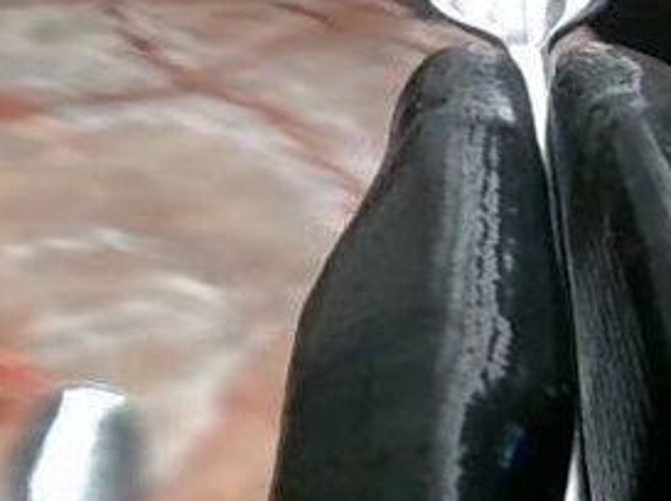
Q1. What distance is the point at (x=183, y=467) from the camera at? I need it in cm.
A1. about 33.8 centimetres

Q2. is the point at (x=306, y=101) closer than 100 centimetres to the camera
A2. yes

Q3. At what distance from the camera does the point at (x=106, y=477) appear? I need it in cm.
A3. about 31.5 centimetres

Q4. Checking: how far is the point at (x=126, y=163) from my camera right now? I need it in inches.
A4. about 21.0 inches

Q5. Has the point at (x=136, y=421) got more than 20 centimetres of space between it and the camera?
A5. yes

